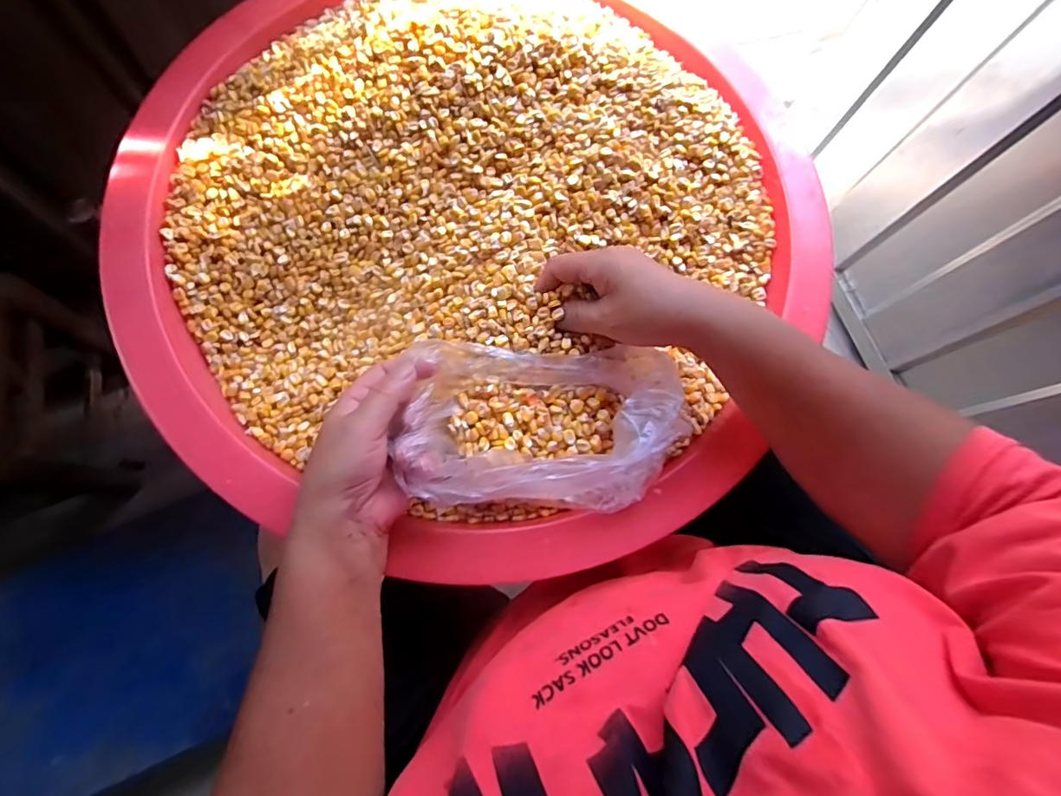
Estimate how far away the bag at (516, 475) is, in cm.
37.1
